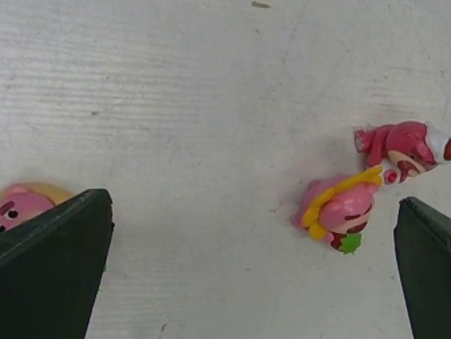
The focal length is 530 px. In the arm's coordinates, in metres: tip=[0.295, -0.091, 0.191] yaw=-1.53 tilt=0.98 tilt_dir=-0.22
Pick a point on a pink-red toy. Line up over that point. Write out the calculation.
Pink-red toy: pixel (415, 146)
Where the gripper would land: (157, 184)
Gap right in the image ~ 0.146 m
Gap up in the image ~ 0.025 m
Image right, in the arm's axes = (cos(yaw), sin(yaw)) = (cos(-1.53), sin(-1.53)) = (0.041, -0.999)
Image up, in the arm's axes = (-sin(yaw), cos(yaw)) = (0.999, 0.041)
Move = gap right * image right + gap up * image up = 0.146 * (0.041, -0.999) + 0.025 * (0.999, 0.041) = (0.031, -0.145) m
Target = tip + move = (0.295, -0.091) + (0.031, -0.145) = (0.326, -0.236) m
Length of the move = sqrt(0.031**2 + (-0.145)**2) = 0.148 m
Lined up before the move (within 0.02 m)? 0.148 >= 0.02, so no
